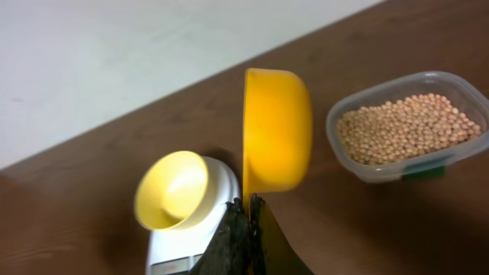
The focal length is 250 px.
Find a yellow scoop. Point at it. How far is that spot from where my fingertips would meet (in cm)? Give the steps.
Where the fingertips would meet: pixel (241, 227), depth: about 9.5 cm
Yellow scoop: pixel (277, 127), depth: about 9.4 cm
Forward = object depth - fingertip depth = 9.4 - 9.5 = -0.1 cm
Right of the fingertips: about 1.4 cm
Down from the fingertips: about -3.8 cm
Total distance = sqrt(forward^2 + right^2 + down^2) = sqrt((-0.1)^2 + 1.4^2 + (-3.8)^2) = 4.1 cm
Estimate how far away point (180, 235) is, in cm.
36.0
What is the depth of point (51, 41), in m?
0.522
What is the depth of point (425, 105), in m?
0.310
